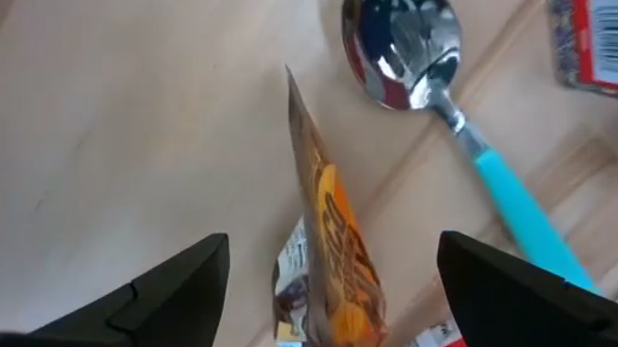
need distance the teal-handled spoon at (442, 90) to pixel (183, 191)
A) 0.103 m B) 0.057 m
A
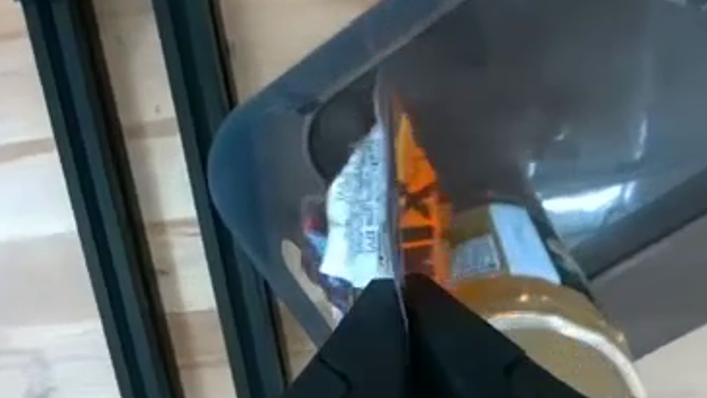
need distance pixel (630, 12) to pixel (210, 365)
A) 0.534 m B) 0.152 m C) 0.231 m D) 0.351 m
C
